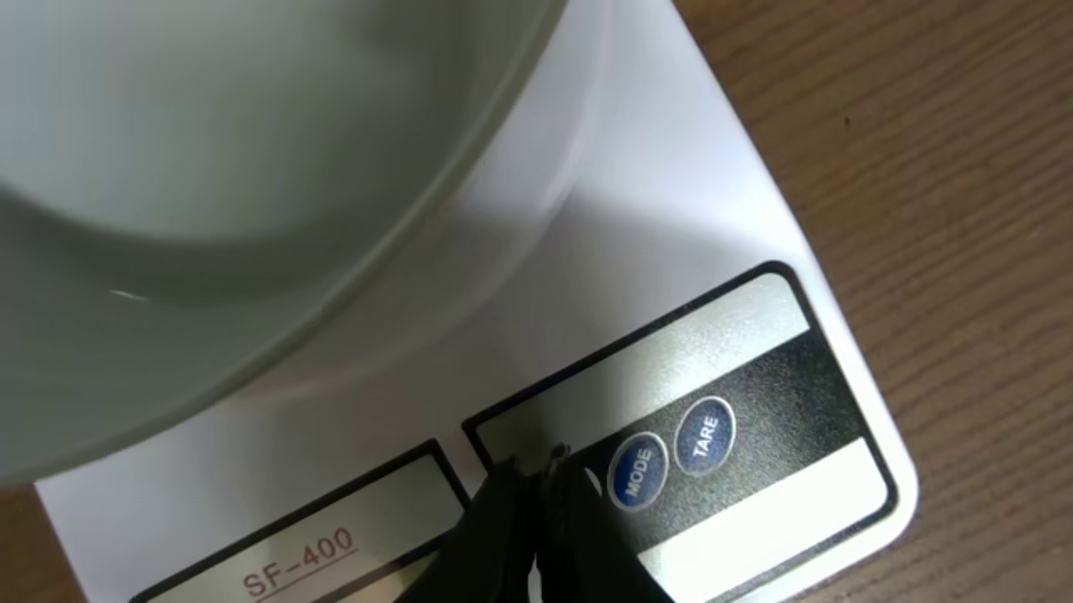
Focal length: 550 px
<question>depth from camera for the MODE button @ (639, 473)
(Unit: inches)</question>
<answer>4.1</answer>
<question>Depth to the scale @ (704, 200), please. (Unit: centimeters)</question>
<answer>10.2</answer>
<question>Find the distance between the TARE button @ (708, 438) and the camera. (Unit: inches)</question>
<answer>4.1</answer>
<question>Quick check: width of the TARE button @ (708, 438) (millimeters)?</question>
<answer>11</answer>
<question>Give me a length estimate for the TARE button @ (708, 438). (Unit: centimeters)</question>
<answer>1.6</answer>
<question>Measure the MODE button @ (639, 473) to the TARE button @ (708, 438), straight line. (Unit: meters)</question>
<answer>0.015</answer>
